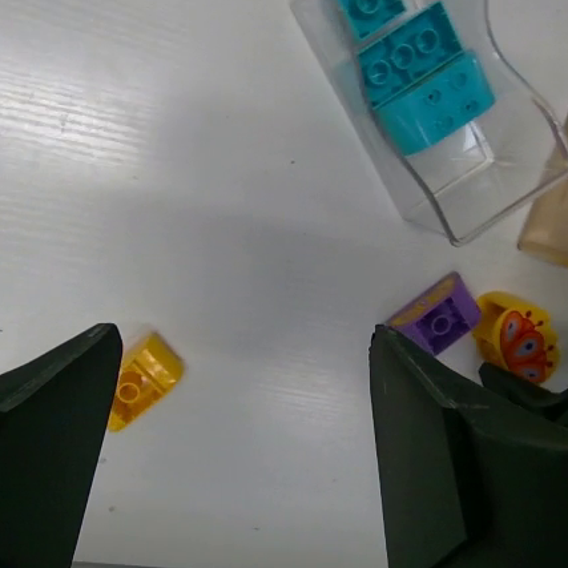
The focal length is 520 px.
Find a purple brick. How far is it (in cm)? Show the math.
Position in the image: (443, 314)
Endpoints: (420, 294), (454, 340)
Apparent size = √((454 - 420)² + (340 - 294)²) = 57 px
True size ≈ 3.7 cm
Depth = focal length · true size / apparent size = 520 · 3.7 / 57 = 33.8 cm
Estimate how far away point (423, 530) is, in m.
0.09
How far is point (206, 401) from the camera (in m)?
0.35
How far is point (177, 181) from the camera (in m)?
0.31
